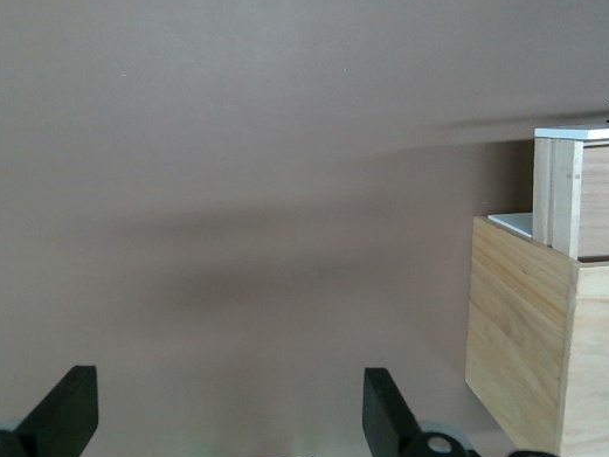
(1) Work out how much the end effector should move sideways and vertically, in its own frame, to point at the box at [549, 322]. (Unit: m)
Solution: 0.303 metres to the right, 0.082 metres down
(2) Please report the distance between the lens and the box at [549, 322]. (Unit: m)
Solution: About 0.455 metres
